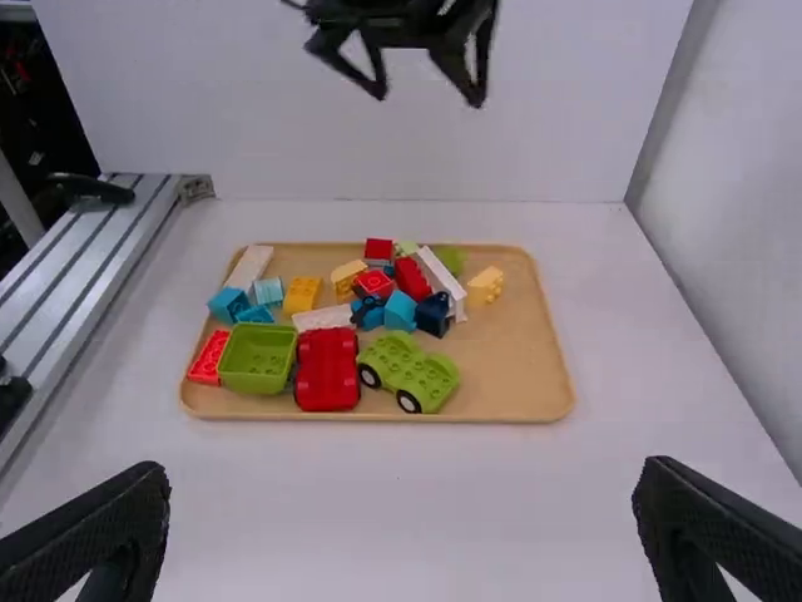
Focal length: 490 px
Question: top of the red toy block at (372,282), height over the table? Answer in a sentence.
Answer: It reaches 3.0 centimetres.

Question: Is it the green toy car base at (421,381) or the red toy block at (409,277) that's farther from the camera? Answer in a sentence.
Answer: That would be the red toy block.

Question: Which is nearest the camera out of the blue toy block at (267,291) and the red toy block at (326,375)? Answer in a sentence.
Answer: The red toy block is closer to the camera.

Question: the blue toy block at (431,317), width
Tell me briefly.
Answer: 3.3 centimetres or so.

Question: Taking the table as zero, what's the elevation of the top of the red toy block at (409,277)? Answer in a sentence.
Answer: It reaches 3.9 centimetres.

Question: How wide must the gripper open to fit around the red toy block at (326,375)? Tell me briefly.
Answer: About 5.3 centimetres, judging by the image.

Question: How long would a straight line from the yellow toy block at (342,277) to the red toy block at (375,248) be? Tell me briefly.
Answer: Around 7.0 centimetres, point to point.

